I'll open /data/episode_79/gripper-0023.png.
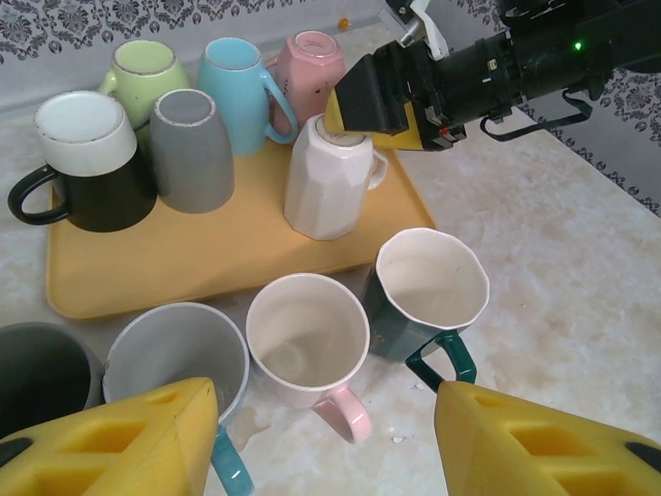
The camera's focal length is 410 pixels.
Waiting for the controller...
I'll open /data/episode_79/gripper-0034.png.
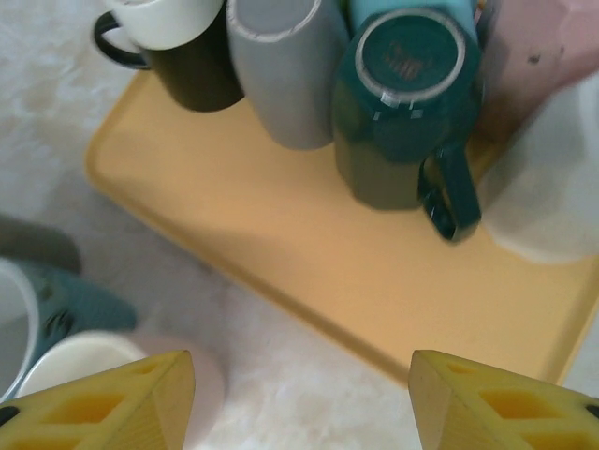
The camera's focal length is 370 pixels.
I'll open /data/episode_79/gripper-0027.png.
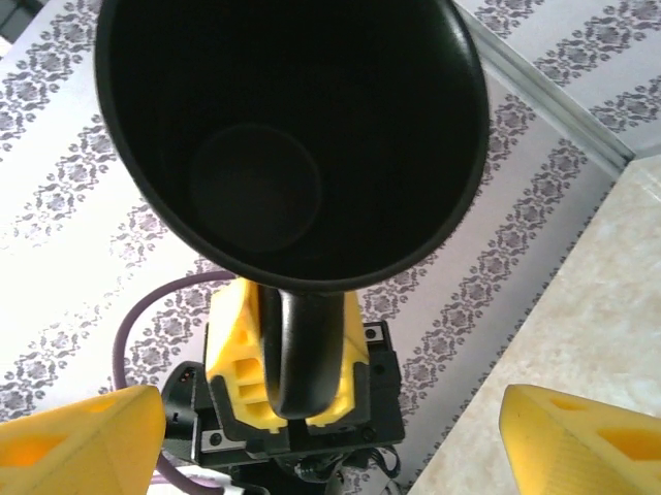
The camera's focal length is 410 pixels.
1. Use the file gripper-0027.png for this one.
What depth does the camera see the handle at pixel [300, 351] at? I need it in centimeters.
9.6 centimetres
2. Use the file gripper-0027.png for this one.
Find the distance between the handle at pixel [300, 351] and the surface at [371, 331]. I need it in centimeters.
13.0 centimetres
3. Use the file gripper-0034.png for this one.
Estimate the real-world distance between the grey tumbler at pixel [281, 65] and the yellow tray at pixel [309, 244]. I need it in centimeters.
12.1 centimetres
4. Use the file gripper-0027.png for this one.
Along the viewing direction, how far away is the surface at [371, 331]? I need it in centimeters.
22.1 centimetres
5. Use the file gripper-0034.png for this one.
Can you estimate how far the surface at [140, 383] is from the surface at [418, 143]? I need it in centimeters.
14.9 centimetres
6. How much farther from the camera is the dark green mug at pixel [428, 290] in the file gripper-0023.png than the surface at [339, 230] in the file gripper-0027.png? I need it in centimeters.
20.7 centimetres
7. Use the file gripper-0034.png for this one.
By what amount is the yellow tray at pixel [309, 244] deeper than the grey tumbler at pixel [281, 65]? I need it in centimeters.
6.3 centimetres
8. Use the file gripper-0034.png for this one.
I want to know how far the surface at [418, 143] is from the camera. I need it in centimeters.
17.1 centimetres
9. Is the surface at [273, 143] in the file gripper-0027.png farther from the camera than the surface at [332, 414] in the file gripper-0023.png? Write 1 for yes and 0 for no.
0
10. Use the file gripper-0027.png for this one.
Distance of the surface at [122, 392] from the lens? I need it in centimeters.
8.5 centimetres
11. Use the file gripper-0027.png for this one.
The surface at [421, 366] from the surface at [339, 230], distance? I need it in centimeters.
65.1 centimetres
